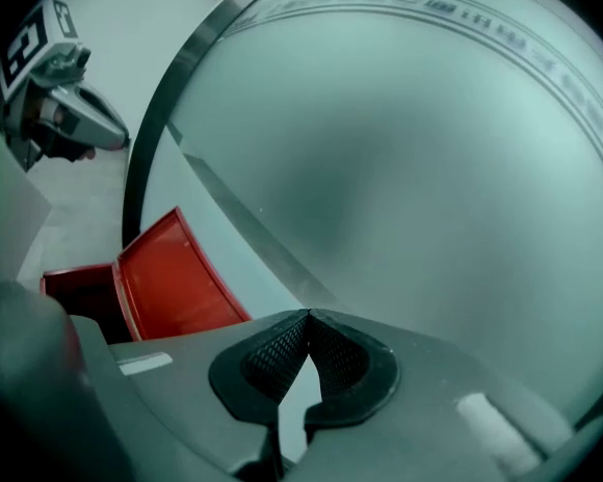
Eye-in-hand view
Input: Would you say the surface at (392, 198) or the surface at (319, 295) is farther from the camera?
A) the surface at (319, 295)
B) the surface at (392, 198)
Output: A
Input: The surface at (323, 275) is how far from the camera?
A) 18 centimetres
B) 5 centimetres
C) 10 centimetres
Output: A
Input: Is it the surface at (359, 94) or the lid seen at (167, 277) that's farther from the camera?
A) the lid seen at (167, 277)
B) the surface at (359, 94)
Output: A
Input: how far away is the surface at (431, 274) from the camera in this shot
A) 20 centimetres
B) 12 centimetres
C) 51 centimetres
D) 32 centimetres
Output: B
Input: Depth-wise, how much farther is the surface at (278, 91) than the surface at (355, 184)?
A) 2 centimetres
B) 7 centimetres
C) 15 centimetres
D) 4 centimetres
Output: D
